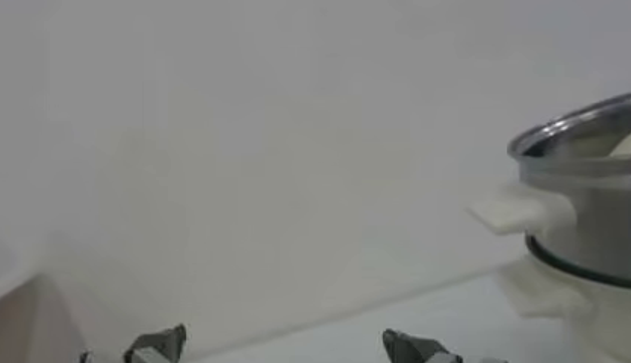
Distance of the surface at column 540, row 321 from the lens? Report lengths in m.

0.525 m

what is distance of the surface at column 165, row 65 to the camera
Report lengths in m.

0.628 m

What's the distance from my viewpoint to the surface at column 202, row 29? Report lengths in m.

0.626 m

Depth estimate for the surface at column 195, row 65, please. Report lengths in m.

0.630 m

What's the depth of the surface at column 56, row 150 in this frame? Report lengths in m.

0.633 m

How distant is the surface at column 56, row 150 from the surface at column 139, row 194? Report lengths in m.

0.124 m

